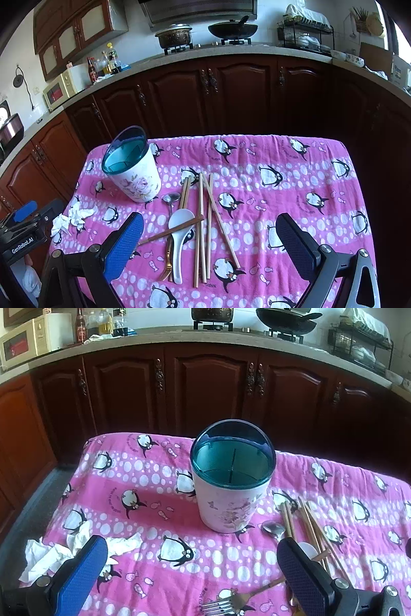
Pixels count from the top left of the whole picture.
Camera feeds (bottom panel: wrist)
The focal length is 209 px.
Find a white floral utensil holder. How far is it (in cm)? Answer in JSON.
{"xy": [231, 488], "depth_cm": 24.7}
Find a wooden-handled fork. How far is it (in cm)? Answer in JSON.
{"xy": [228, 604], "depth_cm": 23.8}
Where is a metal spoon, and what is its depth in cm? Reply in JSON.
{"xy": [274, 529], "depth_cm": 32.7}
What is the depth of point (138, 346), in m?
0.732
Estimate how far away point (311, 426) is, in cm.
89.9
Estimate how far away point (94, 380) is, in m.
0.843
